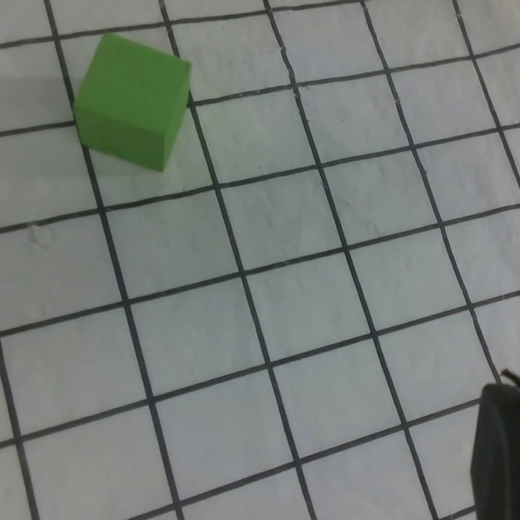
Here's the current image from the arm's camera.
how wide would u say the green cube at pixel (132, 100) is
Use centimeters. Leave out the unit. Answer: 3.8
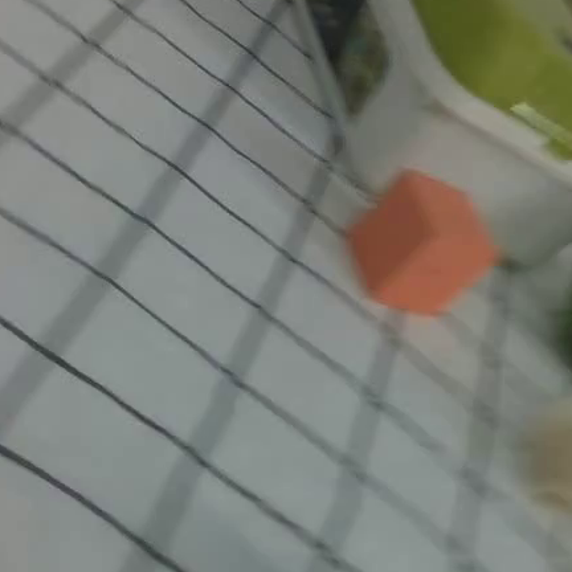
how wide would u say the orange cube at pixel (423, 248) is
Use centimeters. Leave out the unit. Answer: 5.0
